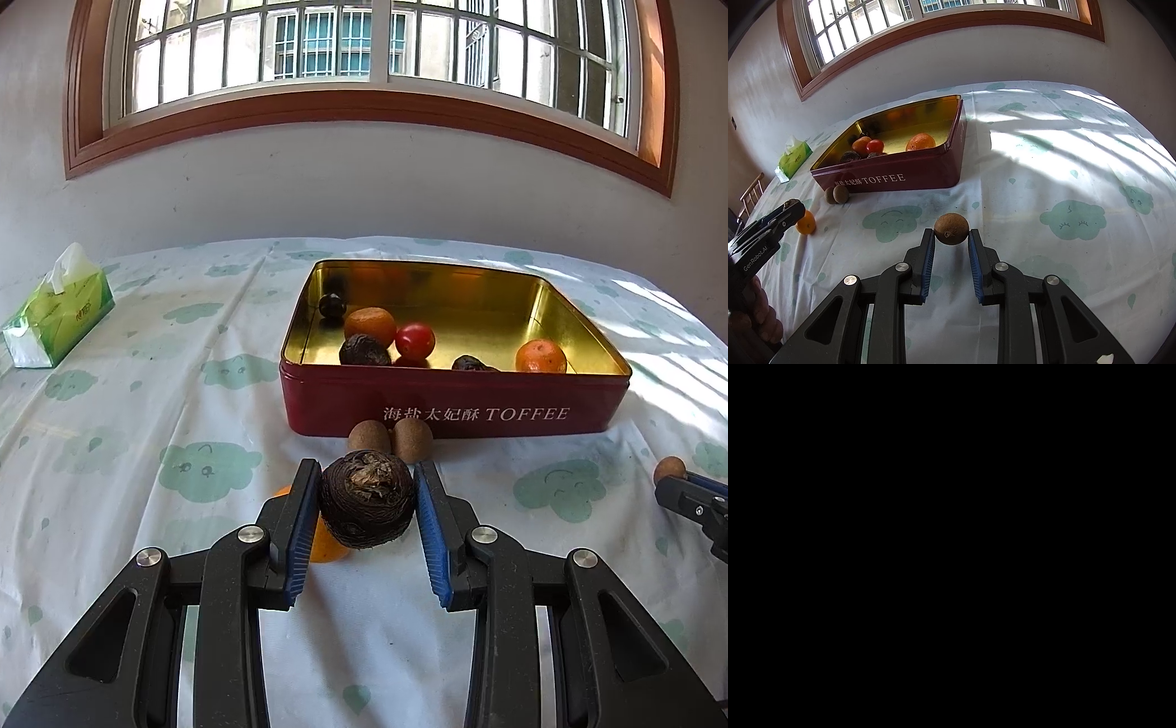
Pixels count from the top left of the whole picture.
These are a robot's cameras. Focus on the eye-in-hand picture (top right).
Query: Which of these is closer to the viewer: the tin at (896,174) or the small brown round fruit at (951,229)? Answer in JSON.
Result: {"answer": "small brown round fruit"}
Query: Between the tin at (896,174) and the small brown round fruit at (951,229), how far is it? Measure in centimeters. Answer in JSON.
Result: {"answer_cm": 9.8}
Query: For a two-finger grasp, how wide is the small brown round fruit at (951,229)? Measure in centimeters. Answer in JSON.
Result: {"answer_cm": 2.5}
